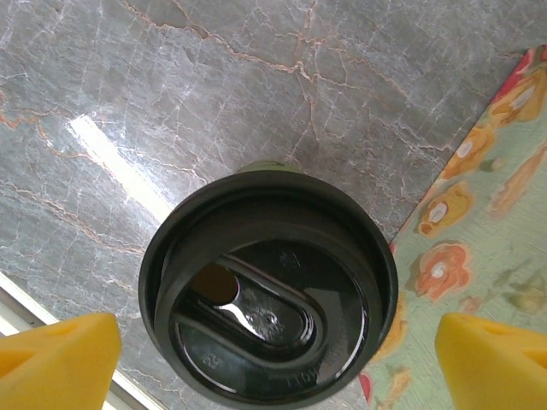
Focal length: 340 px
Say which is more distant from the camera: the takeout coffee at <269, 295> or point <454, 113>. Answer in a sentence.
Comparing how far the takeout coffee at <269, 295> and point <454, 113> are from the camera, the farther is point <454, 113>.
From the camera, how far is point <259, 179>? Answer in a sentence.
Point <259, 179> appears at a camera distance of 4.1 in.
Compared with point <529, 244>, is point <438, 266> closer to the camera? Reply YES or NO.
NO
